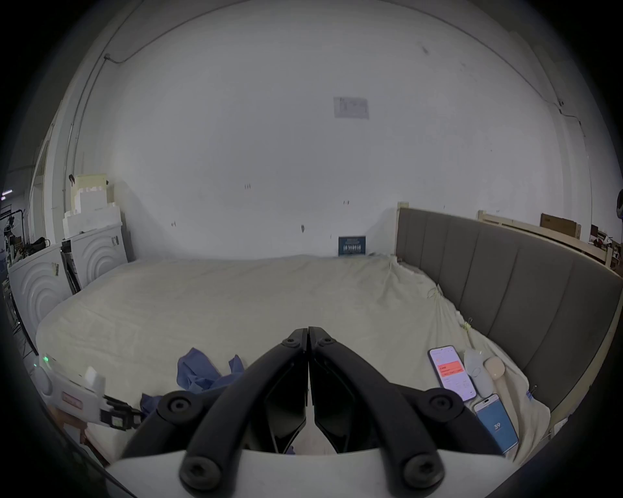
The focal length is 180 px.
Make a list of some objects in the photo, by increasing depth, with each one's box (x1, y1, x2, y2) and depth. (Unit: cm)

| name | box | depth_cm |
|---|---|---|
| blue cloth | [140, 348, 244, 415] | 29.4 |
| dark blue box | [338, 236, 366, 256] | 115.8 |

